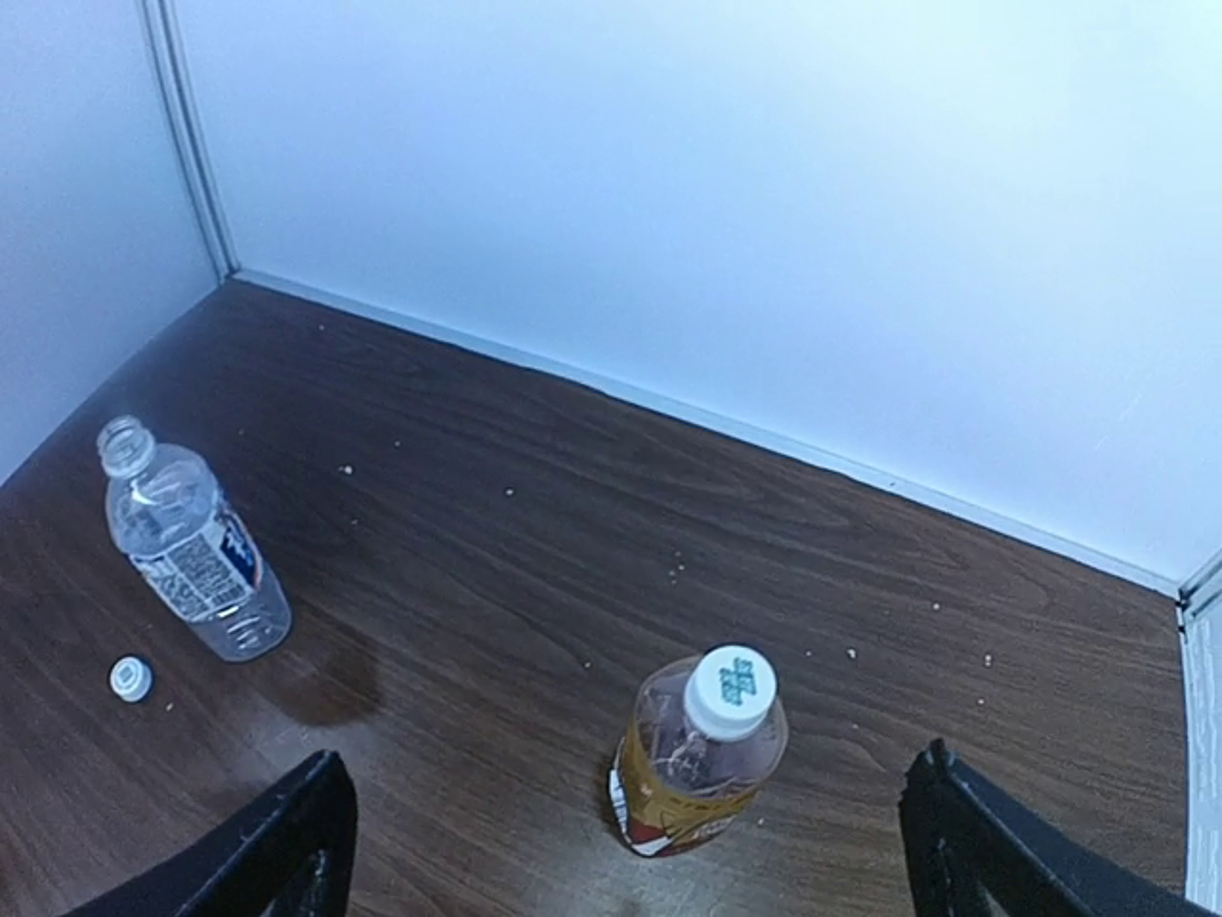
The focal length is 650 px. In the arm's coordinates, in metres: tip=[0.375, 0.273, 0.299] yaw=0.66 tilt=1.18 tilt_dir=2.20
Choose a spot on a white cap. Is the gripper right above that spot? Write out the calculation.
White cap: pixel (732, 686)
Going straight down, the gripper lands at: (604, 913)
Offset right in the picture ≈ 0.042 m
Offset up in the picture ≈ 0.065 m
Picture right, in the arm's axes = (cos(yaw), sin(yaw)) = (cos(0.66), sin(0.66)) = (0.790, 0.613)
Picture up, in the arm's axes = (-sin(yaw), cos(yaw)) = (-0.613, 0.790)
Move = offset right × picture right + offset up × picture up = 0.042 × (0.790, 0.613) + 0.065 × (-0.613, 0.790) = (-0.007, 0.077) m
Goal = tip + move = (0.375, 0.273) + (-0.007, 0.077) = (0.368, 0.350) m
Distance to move = √((-0.007)² + 0.077²) = 0.077 m
Lined up (within 0.02 m)? 0.077 ≥ 0.02, so no
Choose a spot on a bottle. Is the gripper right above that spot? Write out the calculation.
Bottle: pixel (176, 526)
Going straight down, the gripper lands at: (604, 913)
Offset right in the picture ≈ -0.228 m
Offset up in the picture ≈ 0.148 m
Picture right, in the arm's axes = (cos(yaw), sin(yaw)) = (cos(0.66), sin(0.66)) = (0.790, 0.613)
Picture up, in the arm's axes = (-sin(yaw), cos(yaw)) = (-0.613, 0.790)
Move = offset right × picture right + offset up × picture up = -0.228 × (0.790, 0.613) + 0.148 × (-0.613, 0.790) = (-0.271, -0.023) m
Goal = tip + move = (0.375, 0.273) + (-0.271, -0.023) = (0.104, 0.250) m
Distance to move = √((-0.271)² + (-0.023)²) = 0.272 m
Lined up (within 0.02 m)? 0.272 ≥ 0.02, so no
